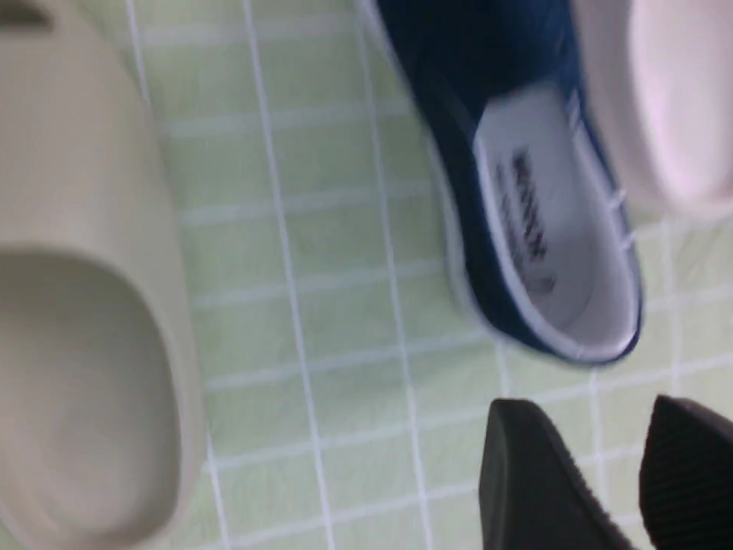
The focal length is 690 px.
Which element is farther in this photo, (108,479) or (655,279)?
(655,279)

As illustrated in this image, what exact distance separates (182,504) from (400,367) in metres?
0.116

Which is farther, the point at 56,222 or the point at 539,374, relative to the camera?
the point at 539,374

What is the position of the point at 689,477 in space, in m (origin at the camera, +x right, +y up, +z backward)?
(0.048, -0.030, -0.105)

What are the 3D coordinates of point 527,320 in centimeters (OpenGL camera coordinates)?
(6.1, -1.7, -26.8)

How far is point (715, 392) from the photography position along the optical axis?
381mm

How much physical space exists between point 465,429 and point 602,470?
8.3 centimetres

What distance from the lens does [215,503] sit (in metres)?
0.310

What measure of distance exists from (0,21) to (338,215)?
0.502 ft

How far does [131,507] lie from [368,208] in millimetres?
165

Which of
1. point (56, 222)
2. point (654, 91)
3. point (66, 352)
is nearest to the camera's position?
point (56, 222)

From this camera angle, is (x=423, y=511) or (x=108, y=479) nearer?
(x=108, y=479)

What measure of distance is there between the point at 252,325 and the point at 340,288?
4.4cm

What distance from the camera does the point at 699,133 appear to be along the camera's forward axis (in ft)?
1.085

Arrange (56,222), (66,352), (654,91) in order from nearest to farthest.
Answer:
(56,222)
(66,352)
(654,91)

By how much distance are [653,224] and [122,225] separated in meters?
0.260

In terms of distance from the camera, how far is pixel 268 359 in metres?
0.311

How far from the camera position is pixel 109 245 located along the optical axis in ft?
0.758

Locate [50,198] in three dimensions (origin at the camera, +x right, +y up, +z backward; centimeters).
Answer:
(-10.2, 2.5, -21.9)

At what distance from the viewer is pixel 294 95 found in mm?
305

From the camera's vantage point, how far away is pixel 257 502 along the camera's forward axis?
314mm

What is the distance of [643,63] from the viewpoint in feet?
1.002

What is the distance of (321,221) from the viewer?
313 mm
